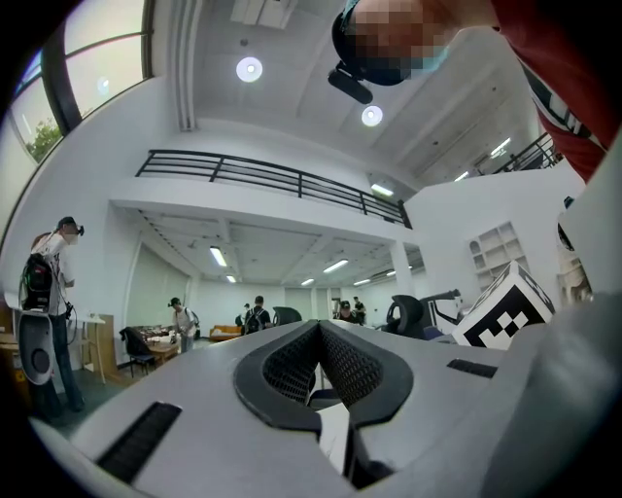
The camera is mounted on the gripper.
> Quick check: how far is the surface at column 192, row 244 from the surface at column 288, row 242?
192.6 cm
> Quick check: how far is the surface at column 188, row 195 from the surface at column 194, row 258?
313.4 cm
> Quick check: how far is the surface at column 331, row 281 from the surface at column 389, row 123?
673.5 cm
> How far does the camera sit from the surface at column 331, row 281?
691.0 cm
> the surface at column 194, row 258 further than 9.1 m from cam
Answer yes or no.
no
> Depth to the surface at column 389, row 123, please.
354.8 cm
